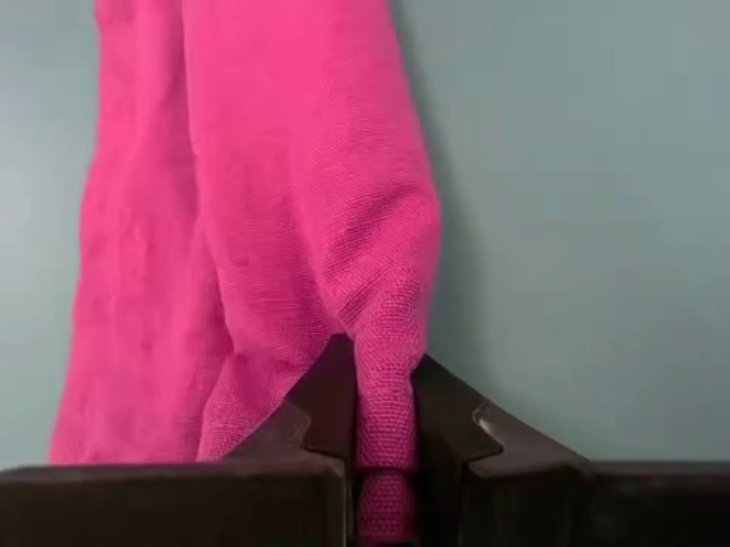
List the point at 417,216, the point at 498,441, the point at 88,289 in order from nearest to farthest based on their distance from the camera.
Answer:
the point at 498,441, the point at 417,216, the point at 88,289

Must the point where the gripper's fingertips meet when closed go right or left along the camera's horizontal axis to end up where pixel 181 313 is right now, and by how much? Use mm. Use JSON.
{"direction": "left", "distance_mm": 54}

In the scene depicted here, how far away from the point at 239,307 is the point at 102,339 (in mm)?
55

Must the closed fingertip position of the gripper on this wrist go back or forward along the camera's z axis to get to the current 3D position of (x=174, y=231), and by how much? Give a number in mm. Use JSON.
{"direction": "forward", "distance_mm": 37}

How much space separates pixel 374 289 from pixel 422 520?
44mm

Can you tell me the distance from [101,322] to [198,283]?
0.126 ft

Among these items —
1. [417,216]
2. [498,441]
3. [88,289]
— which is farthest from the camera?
[88,289]

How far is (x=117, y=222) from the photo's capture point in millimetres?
152

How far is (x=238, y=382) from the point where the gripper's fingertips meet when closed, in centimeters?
3.6

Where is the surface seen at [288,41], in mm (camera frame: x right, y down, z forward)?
(-21, -63, 132)

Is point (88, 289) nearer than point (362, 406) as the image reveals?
No

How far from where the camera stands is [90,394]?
141 mm

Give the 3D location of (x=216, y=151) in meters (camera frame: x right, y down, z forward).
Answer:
(-0.041, -0.034, 0.134)

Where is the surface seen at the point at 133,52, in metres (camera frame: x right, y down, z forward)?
(-0.083, -0.079, 0.170)

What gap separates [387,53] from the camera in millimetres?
127

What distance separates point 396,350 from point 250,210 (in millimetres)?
60

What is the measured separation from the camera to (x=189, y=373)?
0.130 meters

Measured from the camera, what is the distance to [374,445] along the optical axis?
0.260ft

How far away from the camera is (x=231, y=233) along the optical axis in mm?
126

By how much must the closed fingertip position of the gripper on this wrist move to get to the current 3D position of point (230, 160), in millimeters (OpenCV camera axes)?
(-38, -51, 22)

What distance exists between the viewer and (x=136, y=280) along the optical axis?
14.6 centimetres

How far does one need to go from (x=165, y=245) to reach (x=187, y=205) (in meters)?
0.014

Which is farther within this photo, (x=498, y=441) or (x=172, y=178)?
(x=172, y=178)

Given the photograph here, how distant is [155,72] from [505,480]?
16.4 cm

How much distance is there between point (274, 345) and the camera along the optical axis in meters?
0.118

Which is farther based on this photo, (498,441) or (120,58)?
(120,58)

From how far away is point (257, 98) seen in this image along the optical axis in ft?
0.440
